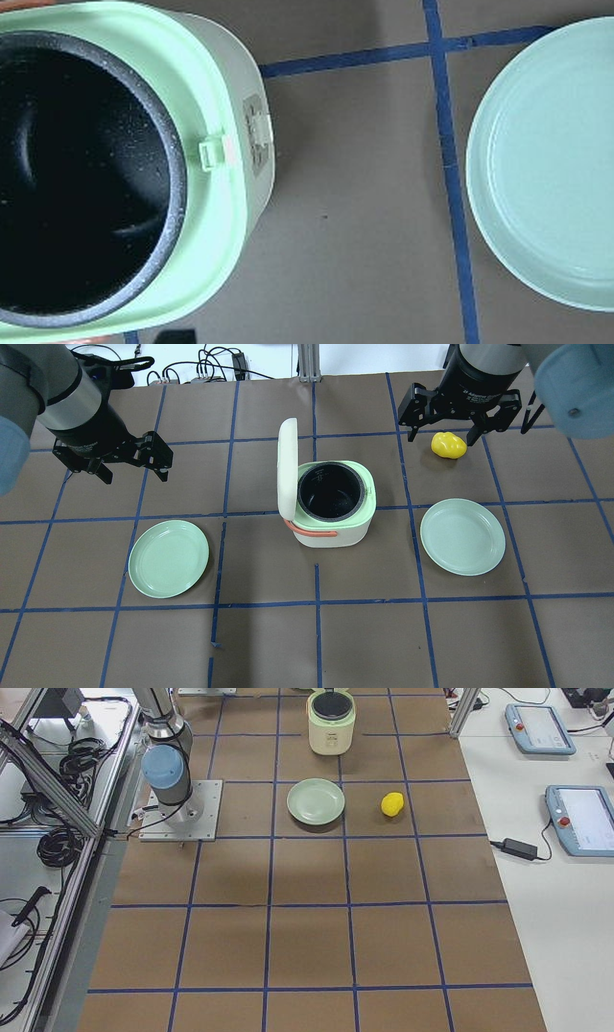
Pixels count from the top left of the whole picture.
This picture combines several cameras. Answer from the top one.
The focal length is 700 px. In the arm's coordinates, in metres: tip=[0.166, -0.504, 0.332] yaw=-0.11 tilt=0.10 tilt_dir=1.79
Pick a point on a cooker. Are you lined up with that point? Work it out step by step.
Cooker: at (52, 177)
Where the gripper would land: (389, 160)
Gap right in the picture ≈ -0.211 m
Gap up in the picture ≈ 0.001 m
Picture right, in the arm's axes = (cos(yaw), sin(yaw)) = (cos(-0.11), sin(-0.11)) = (0.994, -0.110)
Picture up, in the arm's axes = (-sin(yaw), cos(yaw)) = (0.110, 0.994)
Move = gap right × picture right + gap up × picture up = -0.211 × (0.994, -0.110) + 0.001 × (0.110, 0.994) = (-0.210, 0.024) m
Target = tip + move = (0.166, -0.504) + (-0.210, 0.024) = (-0.044, -0.480) m
Length of the move = √((-0.210)² + 0.024²) = 0.211 m
Lined up (within 0.02 m)? 0.211 ≥ 0.02, so no
